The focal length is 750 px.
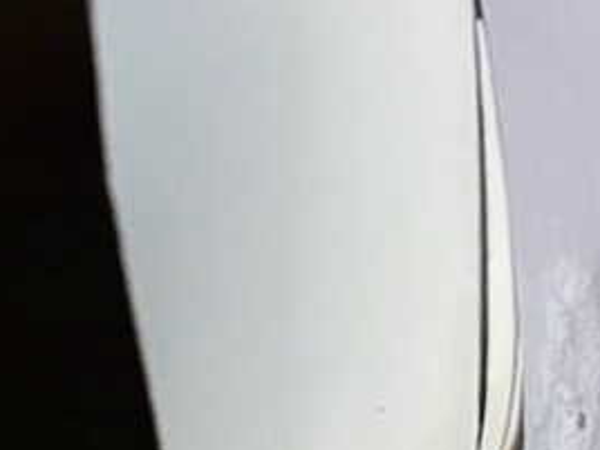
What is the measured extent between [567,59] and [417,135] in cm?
4.9

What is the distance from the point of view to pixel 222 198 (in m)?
0.09

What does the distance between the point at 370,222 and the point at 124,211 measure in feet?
0.13

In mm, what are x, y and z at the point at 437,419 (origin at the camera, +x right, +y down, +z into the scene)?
(24, 34, 128)

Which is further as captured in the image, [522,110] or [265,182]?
[522,110]

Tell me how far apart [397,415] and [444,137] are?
4.5cm

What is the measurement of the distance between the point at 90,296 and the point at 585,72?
10.8cm

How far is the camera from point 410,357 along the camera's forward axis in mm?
119

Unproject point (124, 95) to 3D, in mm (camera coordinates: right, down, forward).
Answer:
(-19, -14, 78)

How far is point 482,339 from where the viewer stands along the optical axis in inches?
5.22

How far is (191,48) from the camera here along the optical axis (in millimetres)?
82

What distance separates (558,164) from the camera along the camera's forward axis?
142 mm

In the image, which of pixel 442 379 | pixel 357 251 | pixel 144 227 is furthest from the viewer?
pixel 442 379

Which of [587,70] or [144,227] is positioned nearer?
[144,227]

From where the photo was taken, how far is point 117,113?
0.08 metres

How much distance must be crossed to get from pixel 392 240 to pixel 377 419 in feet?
0.09

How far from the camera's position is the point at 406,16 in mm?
105

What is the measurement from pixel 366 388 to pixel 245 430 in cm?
2.3

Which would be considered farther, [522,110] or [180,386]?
[522,110]

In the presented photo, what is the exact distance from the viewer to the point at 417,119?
10.9cm

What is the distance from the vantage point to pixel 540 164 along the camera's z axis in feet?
0.45

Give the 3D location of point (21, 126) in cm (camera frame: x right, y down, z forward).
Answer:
(-2.9, -1.1, 7.6)

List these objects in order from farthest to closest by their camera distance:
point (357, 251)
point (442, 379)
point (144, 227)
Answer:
point (442, 379), point (357, 251), point (144, 227)
